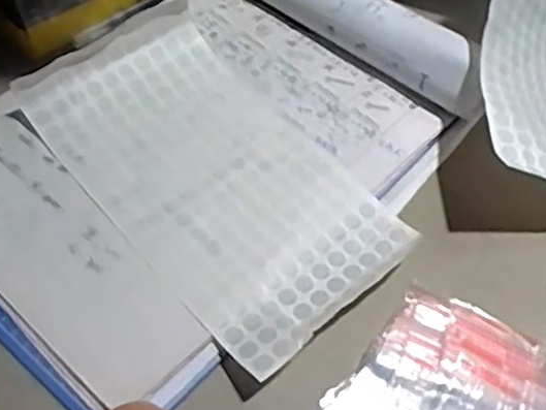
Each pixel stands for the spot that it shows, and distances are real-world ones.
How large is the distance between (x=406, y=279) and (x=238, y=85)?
0.549ft

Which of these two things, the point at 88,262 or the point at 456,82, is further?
the point at 456,82

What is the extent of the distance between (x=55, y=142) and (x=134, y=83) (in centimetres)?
6.5

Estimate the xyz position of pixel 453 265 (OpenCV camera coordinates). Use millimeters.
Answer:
(101, 34, 395)

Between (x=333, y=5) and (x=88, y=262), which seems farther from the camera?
(x=333, y=5)

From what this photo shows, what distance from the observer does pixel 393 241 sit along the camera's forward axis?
1.266 feet

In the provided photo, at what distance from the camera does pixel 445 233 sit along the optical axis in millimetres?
408

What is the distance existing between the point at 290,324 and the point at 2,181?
0.183 metres

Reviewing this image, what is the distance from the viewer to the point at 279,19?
1.592ft

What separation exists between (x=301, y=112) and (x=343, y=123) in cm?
2.7

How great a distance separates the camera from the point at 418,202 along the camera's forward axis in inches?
16.40

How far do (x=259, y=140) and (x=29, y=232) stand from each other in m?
0.142

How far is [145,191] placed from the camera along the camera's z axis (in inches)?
15.91

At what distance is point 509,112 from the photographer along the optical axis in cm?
40.3

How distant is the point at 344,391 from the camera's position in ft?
1.124

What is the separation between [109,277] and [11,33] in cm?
19.0

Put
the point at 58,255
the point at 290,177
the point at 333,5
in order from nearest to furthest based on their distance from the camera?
the point at 58,255 < the point at 290,177 < the point at 333,5

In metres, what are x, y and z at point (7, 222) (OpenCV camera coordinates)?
(-0.144, 0.010, 0.383)

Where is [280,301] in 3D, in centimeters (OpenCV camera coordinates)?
(0.4, 5.0, 36.4)

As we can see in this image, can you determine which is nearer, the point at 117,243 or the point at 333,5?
the point at 117,243

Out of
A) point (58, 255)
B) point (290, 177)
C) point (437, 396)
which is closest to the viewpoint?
point (437, 396)

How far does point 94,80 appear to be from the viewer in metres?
0.431

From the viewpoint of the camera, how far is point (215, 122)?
436mm
